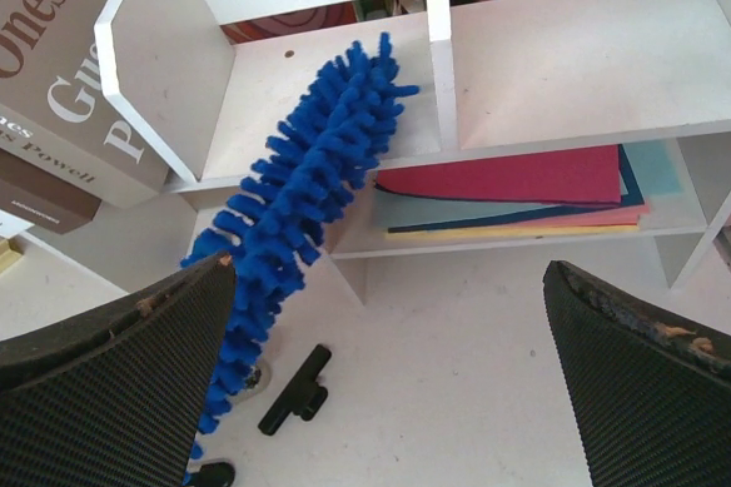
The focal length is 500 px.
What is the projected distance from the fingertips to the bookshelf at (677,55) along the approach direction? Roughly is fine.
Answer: 20 cm
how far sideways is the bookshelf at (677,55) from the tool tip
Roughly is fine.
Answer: 18 cm right
